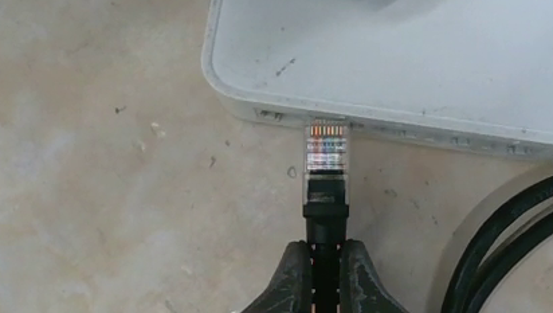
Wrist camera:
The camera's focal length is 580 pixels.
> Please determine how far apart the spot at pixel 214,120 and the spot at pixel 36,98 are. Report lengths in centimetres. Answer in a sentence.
That's roughly 5.1 cm.
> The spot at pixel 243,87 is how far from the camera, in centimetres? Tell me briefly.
Estimated at 14.7 cm.
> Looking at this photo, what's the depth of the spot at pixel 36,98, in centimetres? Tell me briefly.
17.5 cm.
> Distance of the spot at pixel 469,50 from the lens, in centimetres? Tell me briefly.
About 14.2 cm from the camera.
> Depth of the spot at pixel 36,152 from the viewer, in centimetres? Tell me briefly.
Close to 17.3 cm.
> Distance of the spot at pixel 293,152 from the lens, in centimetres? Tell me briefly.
Depth: 16.7 cm.
